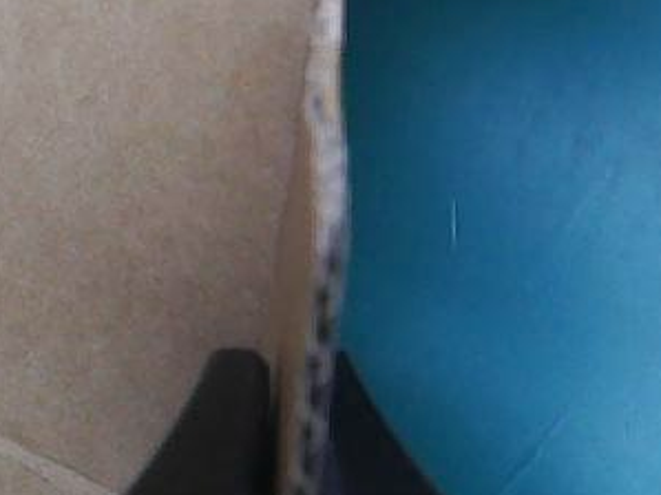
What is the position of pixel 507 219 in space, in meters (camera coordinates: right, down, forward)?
(0.040, -0.006, 0.249)

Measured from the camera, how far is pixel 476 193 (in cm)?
24.9

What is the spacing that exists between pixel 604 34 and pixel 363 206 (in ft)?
0.215

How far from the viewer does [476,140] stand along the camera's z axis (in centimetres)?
24.8

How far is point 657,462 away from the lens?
251 millimetres

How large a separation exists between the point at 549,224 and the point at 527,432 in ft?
0.154

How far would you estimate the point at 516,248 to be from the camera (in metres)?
0.249

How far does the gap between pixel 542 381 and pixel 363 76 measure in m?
0.079

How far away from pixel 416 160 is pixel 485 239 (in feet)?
0.077

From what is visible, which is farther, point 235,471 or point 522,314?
point 522,314

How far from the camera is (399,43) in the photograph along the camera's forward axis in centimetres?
24.7

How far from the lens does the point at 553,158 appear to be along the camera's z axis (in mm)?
246

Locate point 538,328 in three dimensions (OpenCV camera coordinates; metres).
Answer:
(0.046, 0.018, 0.251)

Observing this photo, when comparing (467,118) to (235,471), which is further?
(467,118)

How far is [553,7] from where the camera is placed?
0.242 meters

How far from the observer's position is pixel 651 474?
252 millimetres

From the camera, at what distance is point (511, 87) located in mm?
245

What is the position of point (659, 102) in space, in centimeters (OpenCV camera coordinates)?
(7.2, -3.2, 24.1)

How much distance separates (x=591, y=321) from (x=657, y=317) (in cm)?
1.4

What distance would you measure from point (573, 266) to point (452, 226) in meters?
0.028
